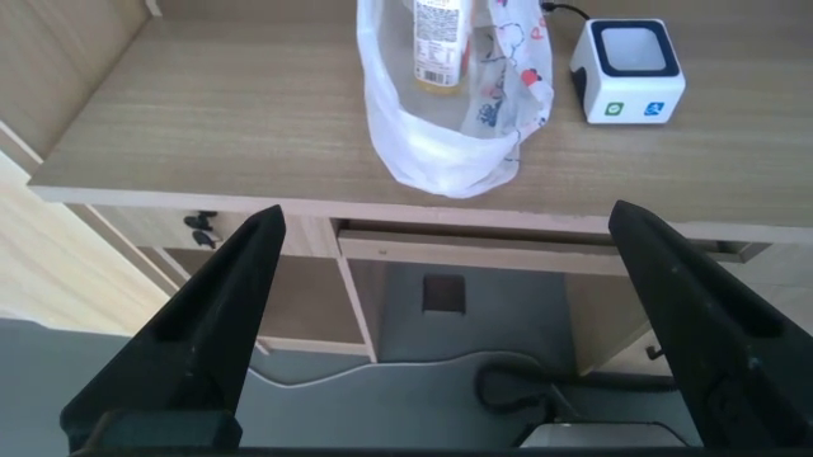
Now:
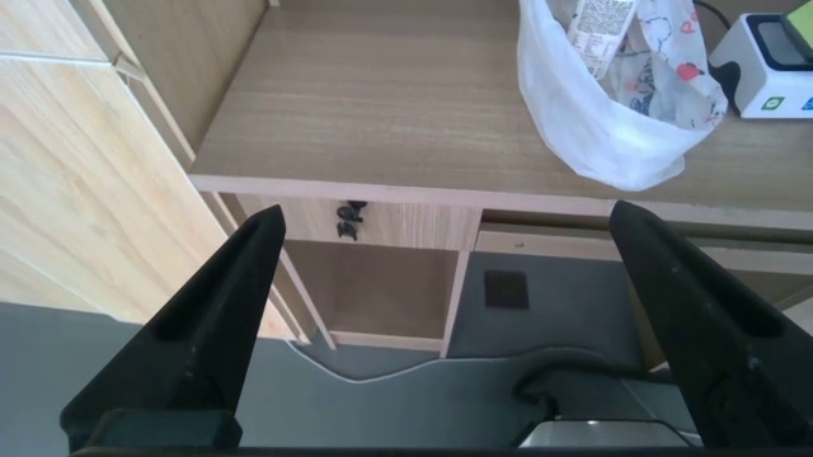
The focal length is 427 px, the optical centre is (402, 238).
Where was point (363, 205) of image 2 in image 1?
[214, 214]
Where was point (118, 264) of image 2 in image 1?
[21, 273]
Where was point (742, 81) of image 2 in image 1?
[587, 87]
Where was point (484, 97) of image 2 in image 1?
[338, 105]
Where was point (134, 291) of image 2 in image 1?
[47, 298]
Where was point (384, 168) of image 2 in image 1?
[220, 178]
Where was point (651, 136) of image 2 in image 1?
[446, 145]
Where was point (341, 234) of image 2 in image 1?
[199, 242]
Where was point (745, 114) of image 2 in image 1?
[591, 120]
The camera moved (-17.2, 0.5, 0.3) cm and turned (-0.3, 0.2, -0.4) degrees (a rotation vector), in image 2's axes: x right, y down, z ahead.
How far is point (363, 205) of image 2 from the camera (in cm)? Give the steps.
Same point in image 1: (214, 214)
Lens distortion: small
Without the rotation = (214, 214) rotated by (0.3, -0.2, 0.4) degrees = (212, 210)
Parallax in x = 212 - 363 = -151 px
Pixels from centre = 212 - 402 = -190 px
Depth = (focal length × move right - pixels from centre × move ahead) / parallax = (427 × (-17.2) - (-190) × 0.3) / (-151) = (-7344.4 - (-57)) / (-151) = -7287.4 / (-151) = 48.3 cm
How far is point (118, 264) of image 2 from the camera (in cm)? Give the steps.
Same point in image 1: (21, 273)
Lens distortion: small
Without the rotation = (21, 273) rotated by (0.3, -0.2, 0.4) degrees = (18, 268)
Parallax in x = 18 - 118 = -100 px
Pixels from centre = 18 - 402 = -384 px
Depth = (focal length × move right - pixels from centre × move ahead) / parallax = (427 × (-17.2) - (-384) × 0.3) / (-100) = (-7344.4 - (-115.2)) / (-100) = -7229.2 / (-100) = 72.3 cm
